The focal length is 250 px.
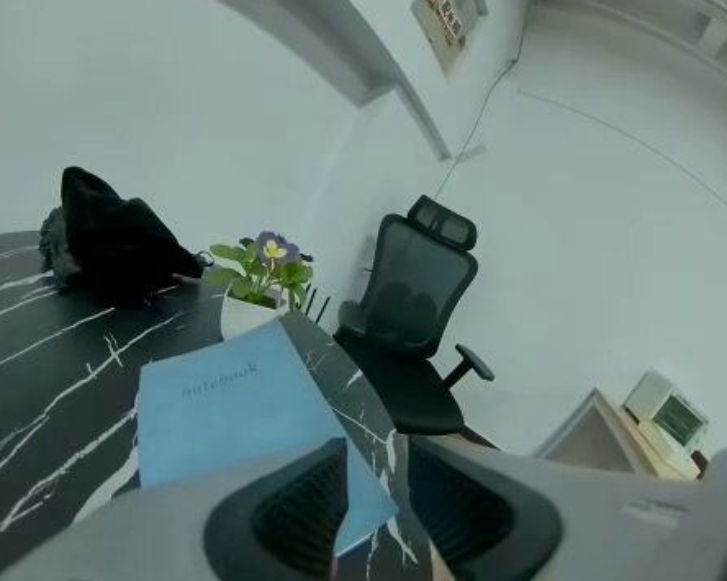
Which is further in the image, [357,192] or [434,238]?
[434,238]

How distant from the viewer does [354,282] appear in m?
1.34

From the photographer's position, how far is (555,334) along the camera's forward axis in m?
1.13

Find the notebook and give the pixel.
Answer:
[244,406]

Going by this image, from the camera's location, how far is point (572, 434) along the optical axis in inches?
38.51

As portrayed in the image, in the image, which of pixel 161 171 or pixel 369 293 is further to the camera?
pixel 369 293

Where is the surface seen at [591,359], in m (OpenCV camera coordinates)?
(1.248, 0.341, 1.018)

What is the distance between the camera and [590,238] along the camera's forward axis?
1033 mm

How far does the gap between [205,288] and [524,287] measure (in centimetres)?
142.9

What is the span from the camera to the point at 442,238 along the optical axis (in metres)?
1.14

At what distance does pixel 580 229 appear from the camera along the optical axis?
1.06m

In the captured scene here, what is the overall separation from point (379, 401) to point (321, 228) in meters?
0.81

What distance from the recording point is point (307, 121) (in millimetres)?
766

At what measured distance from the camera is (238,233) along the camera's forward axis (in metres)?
0.79

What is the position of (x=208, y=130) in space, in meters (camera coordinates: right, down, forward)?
(-0.408, -0.438, 0.551)

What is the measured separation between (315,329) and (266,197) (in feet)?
1.97

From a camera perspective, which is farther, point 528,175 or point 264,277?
point 528,175

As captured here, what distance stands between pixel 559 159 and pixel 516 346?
1.09m
